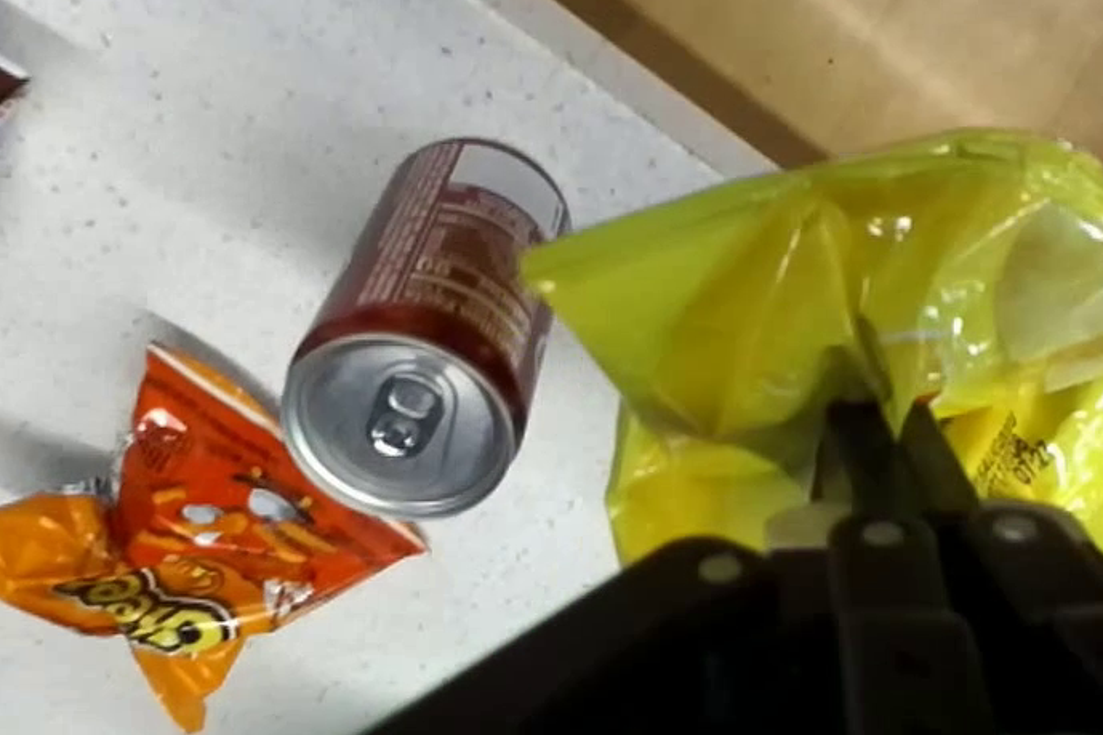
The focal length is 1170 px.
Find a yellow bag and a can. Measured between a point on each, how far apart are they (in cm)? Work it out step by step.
Yellow bag: at (882, 281), depth ~ 16.1 cm
Can: at (428, 340), depth ~ 25.6 cm
Offset in the image plane ~ 8.3 cm
Depth offset = 25.6 - 16.1 = 9.5 cm
Distance = sqrt(offset in the image plane**2 + depth offset**2) = sqrt(8.3**2 + 9.5**2) = 12.6 cm
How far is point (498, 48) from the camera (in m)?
0.324
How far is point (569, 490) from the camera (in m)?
0.416
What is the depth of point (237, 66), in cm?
33.1
